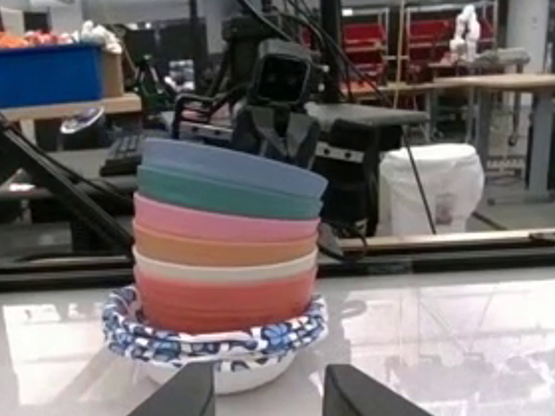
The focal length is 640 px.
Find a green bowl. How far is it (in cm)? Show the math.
Location: (178, 188)
Opposite edges: (138, 179), (313, 217)
Apparent span = sqrt((313 - 138)**2 + (217 - 179)**2) = 179 px
Real span ~ 14.3 cm
Depth = focal length * real span / apparent span = 640 * 14.3 / 179 = 51.1 cm
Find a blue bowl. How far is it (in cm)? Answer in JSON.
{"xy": [225, 166], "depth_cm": 48.0}
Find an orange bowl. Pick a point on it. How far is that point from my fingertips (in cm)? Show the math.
Where the fingertips would meet: pixel (266, 393), depth ~ 10.9 cm
Orange bowl: pixel (168, 247), depth ~ 50.0 cm
Ahead = object depth - fingertip depth = 50.0 - 10.9 = 39.1 cm
Right of the fingertips ~ -3.8 cm
Down from the fingertips ~ -4.6 cm
Straight-line distance = sqrt(ahead**2 + right**2 + down**2) = sqrt(39.1**2 + (-3.8)**2 + (-4.6)**2) = 39.6 cm
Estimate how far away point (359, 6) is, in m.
4.887
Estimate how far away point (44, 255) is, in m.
0.939
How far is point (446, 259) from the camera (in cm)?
82.3
